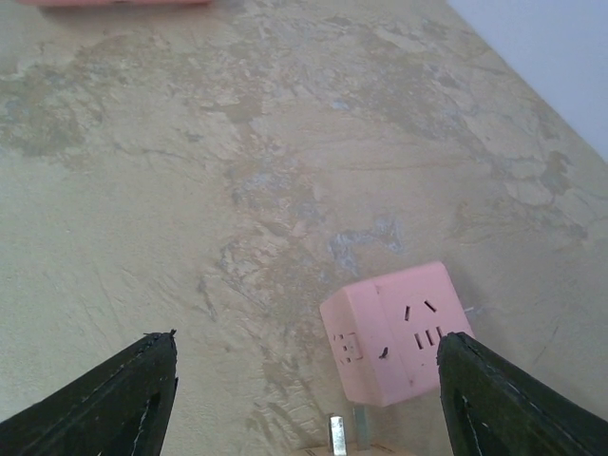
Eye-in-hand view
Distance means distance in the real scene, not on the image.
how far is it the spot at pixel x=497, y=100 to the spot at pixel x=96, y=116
about 33.8 cm
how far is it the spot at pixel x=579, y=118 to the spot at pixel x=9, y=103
about 46.4 cm
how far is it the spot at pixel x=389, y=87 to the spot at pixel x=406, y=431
about 26.4 cm
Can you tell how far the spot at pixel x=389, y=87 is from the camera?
about 32.2 cm
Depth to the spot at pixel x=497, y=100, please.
about 34.2 cm
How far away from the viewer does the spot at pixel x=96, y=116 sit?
about 25.9 cm
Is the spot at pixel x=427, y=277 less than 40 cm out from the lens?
yes
